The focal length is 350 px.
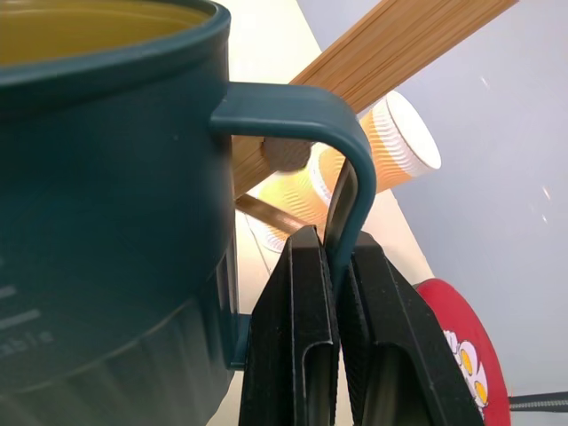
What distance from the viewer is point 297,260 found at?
0.072 metres

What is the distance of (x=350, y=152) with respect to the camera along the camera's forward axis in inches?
2.40

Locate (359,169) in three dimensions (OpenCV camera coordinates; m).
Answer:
(0.014, -0.008, 0.062)

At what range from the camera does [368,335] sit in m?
0.061

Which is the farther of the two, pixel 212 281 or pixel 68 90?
pixel 212 281

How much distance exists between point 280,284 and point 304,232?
0.058 feet

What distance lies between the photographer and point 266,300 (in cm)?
6.8

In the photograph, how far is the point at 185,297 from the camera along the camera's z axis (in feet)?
0.247

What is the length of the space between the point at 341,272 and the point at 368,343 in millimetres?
18

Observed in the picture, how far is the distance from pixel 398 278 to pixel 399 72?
0.225 ft

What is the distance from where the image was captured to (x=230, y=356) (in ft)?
0.347

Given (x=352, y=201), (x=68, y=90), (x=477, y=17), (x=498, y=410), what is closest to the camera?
(x=68, y=90)

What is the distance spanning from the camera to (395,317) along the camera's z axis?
0.205ft

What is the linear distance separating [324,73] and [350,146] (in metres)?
0.062

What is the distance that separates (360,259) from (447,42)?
7.2 cm

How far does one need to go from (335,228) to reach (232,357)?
5.9 cm

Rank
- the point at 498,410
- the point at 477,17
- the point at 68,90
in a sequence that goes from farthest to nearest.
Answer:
the point at 498,410 → the point at 477,17 → the point at 68,90

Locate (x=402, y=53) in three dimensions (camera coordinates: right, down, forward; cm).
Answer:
(3.7, -4.8, 10.4)

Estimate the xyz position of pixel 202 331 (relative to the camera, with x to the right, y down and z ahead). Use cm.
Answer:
(-1.9, 2.9, 8.6)

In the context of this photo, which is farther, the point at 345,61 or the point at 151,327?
the point at 345,61

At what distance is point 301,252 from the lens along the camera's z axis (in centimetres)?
7.4

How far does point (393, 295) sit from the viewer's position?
0.066 meters
